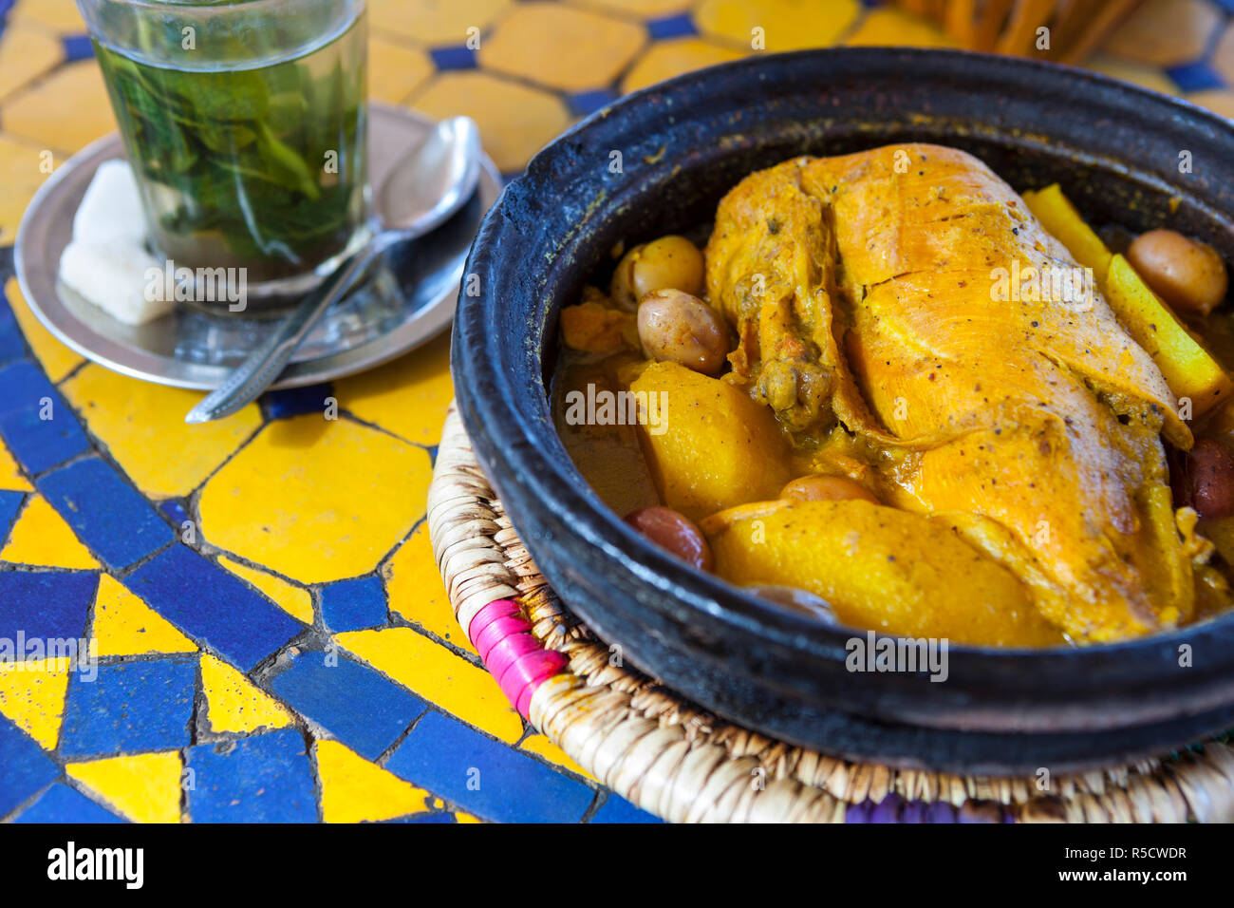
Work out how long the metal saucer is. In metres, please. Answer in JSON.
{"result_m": 0.129}

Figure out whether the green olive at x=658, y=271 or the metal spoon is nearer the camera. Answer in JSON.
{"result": "green olive"}

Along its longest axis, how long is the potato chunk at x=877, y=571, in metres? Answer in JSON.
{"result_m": 0.082}

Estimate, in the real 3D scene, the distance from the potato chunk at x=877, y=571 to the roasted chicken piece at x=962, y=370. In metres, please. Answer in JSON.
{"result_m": 0.056}

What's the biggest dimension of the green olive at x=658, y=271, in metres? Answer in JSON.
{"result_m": 0.025}

